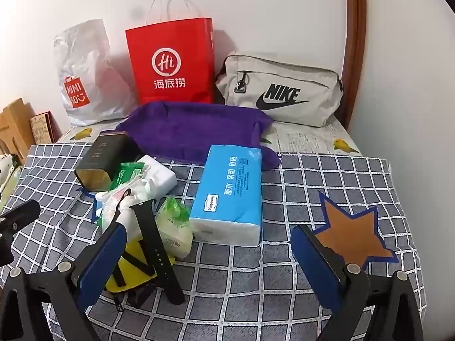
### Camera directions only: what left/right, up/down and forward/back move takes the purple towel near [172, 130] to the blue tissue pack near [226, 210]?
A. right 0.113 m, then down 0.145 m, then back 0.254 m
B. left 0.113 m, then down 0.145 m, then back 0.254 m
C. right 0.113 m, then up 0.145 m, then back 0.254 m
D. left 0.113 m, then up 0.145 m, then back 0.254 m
A.

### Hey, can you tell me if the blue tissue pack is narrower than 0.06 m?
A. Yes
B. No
B.

